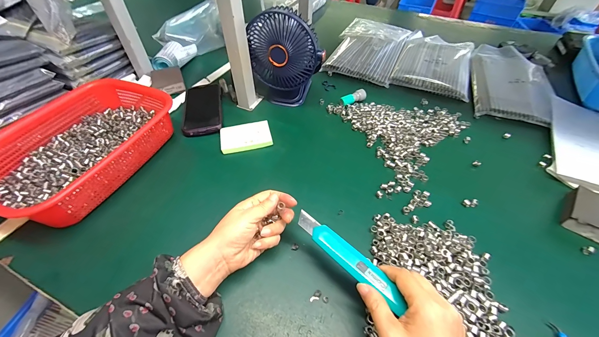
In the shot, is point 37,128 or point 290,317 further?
point 37,128

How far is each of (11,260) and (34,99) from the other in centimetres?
32.3

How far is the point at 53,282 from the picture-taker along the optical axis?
326mm

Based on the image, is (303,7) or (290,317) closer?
(290,317)

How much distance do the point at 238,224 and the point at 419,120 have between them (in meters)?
0.443

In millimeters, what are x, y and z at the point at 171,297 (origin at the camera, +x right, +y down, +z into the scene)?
(-127, 127, 254)

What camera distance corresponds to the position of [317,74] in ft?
2.225

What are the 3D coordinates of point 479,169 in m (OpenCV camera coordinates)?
(0.333, 0.002, 0.475)

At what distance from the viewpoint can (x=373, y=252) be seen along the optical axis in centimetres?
35.0

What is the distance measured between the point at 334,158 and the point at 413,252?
208 millimetres

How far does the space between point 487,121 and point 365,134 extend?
0.922 ft

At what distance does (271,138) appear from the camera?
0.501 meters

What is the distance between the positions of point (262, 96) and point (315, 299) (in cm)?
45.9

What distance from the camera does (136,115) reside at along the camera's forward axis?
50.5cm

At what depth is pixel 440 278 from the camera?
0.327m

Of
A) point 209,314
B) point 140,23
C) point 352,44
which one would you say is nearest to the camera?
point 209,314

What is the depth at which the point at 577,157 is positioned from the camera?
470mm

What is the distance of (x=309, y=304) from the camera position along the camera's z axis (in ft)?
1.024

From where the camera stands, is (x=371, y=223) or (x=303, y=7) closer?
(x=371, y=223)

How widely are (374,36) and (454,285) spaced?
71.7 cm

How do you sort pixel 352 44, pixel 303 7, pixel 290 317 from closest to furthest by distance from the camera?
pixel 290 317
pixel 303 7
pixel 352 44

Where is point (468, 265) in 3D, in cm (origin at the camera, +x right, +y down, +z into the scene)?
(22.2, 12.8, 33.7)

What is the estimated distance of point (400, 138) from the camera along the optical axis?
0.493 metres
